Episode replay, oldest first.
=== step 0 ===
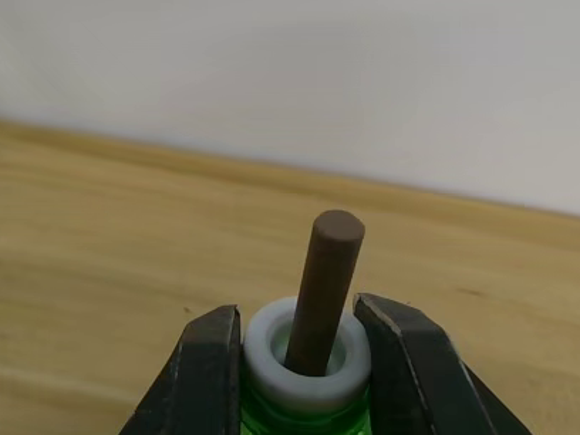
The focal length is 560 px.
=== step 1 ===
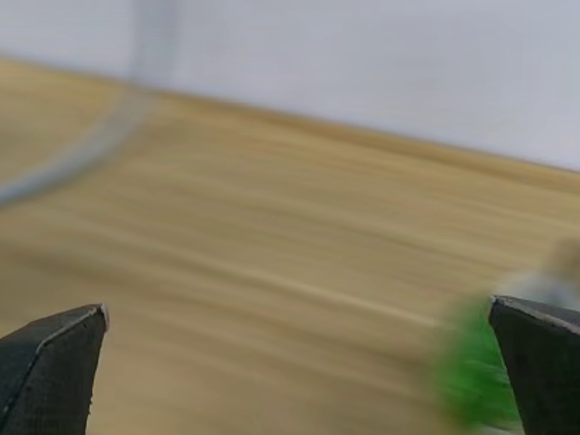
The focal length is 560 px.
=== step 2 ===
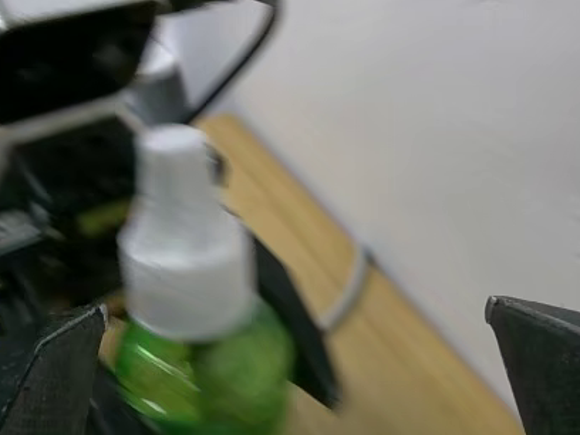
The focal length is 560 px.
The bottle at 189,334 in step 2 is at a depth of 5.1 inches.
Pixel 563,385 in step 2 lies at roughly 3.2 inches from the camera.
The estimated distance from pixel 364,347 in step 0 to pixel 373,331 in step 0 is 0.1 inches.
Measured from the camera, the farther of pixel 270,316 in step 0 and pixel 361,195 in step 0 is pixel 361,195 in step 0.
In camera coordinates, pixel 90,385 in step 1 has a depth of 3.5 inches.
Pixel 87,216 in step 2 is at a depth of 5.9 inches.
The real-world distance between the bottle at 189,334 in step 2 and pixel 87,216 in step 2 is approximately 1.9 inches.
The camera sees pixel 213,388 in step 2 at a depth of 5.1 inches.
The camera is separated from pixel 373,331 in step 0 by 3.4 inches.
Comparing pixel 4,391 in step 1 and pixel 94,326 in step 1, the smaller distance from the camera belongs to pixel 4,391 in step 1.
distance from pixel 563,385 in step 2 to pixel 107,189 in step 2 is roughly 4.7 inches
